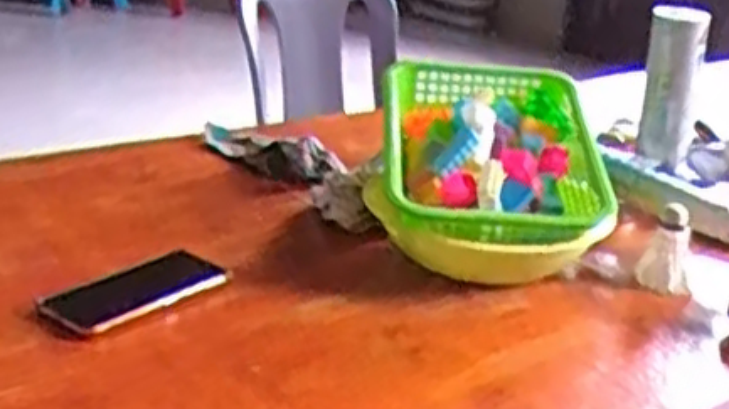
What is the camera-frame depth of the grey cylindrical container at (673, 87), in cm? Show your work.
Opposite edges: (683, 5), (665, 165)
Physical span parallel to the image plane ≈ 19.5 cm
Apparent span = √((683 − 665)² + (165 − 5)²) = 161 px
Focal length ≈ 1060 px
Distance from the camera = focal length × physical span / apparent span = 1060 × 19.5 / 161 = 128.4 cm
